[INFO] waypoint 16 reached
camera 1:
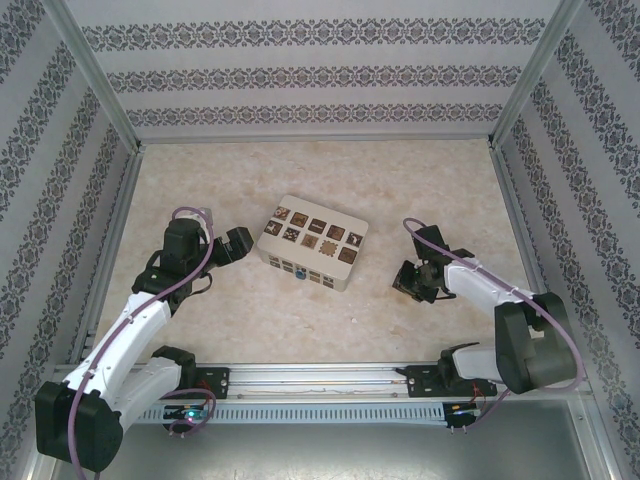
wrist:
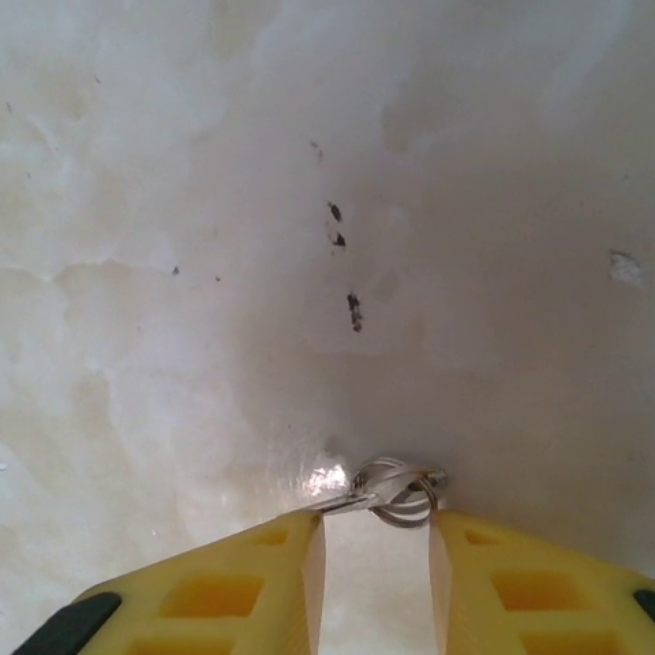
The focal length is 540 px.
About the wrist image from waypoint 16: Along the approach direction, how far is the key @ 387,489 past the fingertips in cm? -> roughly 0.6 cm
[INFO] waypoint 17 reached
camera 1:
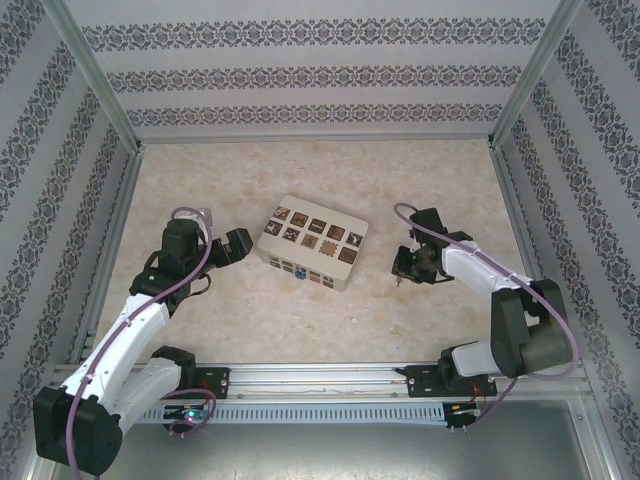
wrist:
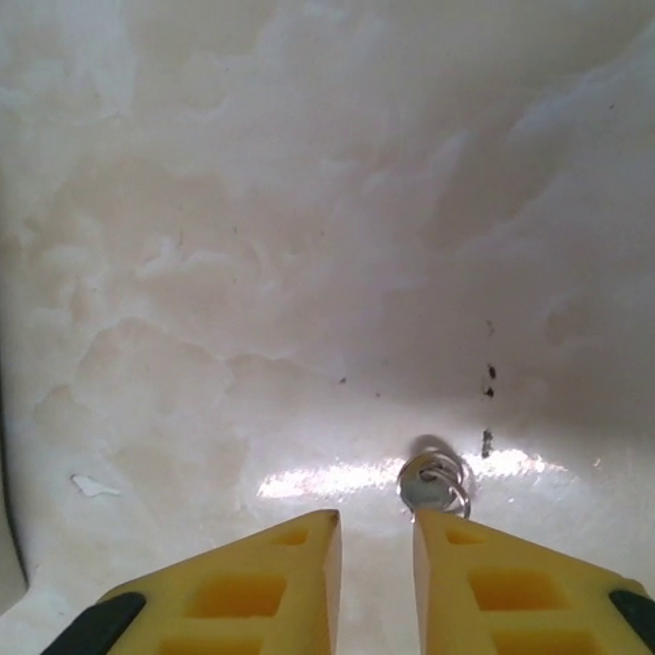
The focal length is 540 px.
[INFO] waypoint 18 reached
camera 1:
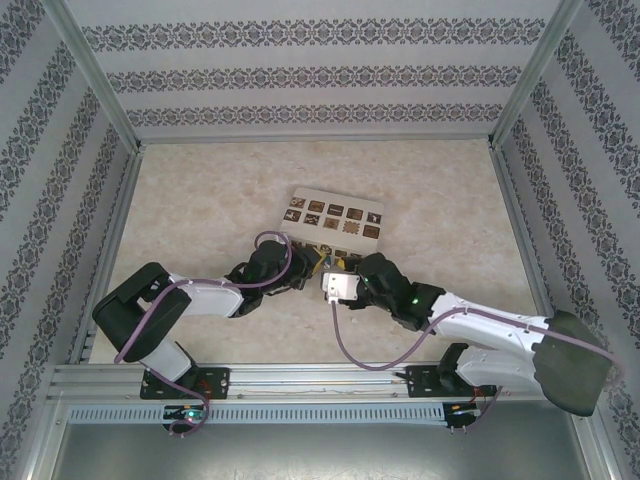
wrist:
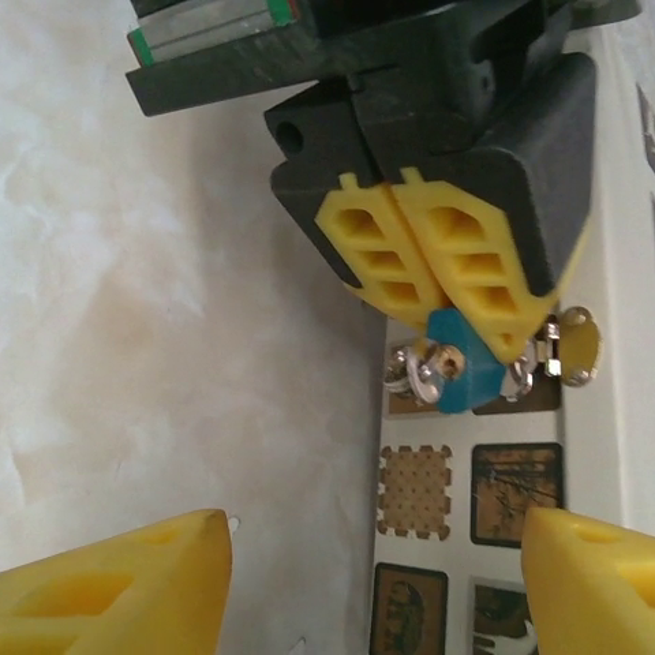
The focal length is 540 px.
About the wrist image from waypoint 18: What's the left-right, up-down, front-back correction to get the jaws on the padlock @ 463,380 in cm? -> 2.0 cm to the right; 0.8 cm up; 4.0 cm forward
